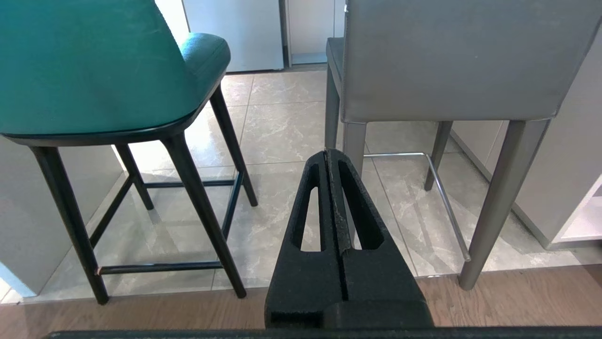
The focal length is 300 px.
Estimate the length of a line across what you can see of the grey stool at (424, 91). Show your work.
Physical span ≈ 58.1 cm
Edge pixels: (327, 43), (539, 148)
Apparent span = √((539 - 327)² + (148 - 43)²) = 237 px
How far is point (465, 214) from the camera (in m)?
1.12
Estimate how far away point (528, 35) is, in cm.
46.9
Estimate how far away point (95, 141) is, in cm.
54.7
